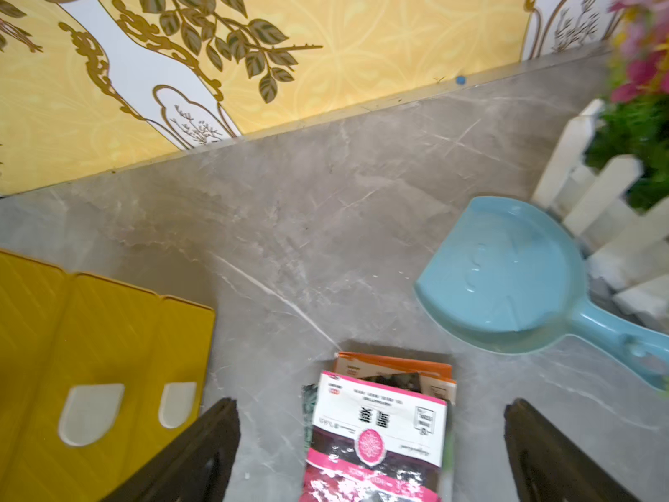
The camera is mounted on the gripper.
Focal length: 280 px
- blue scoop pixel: (508, 282)
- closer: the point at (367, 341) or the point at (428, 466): The point at (428, 466)
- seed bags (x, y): (379, 429)
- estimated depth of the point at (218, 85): 16.2 inches
